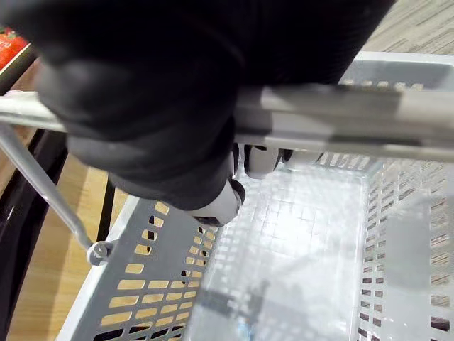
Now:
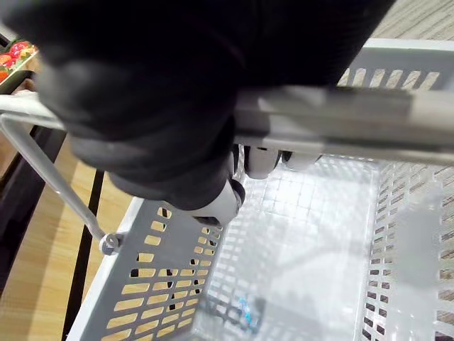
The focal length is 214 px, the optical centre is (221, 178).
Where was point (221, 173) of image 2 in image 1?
on the gripper
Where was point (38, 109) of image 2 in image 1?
on the gripper
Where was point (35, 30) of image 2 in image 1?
on the gripper
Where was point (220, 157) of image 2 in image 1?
on the gripper
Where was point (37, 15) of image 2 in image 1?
on the gripper
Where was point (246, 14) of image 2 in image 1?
on the gripper
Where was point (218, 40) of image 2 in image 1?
on the gripper
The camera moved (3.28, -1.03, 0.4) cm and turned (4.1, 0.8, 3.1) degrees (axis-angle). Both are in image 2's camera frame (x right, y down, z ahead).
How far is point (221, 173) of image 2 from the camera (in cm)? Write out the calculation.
Same point in image 1: it moves with the camera, so can't triangulate
Estimated depth ≈ 6.8 cm
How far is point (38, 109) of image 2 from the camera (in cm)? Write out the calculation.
Same point in image 1: it moves with the camera, so can't triangulate
Estimated depth ≈ 8.6 cm
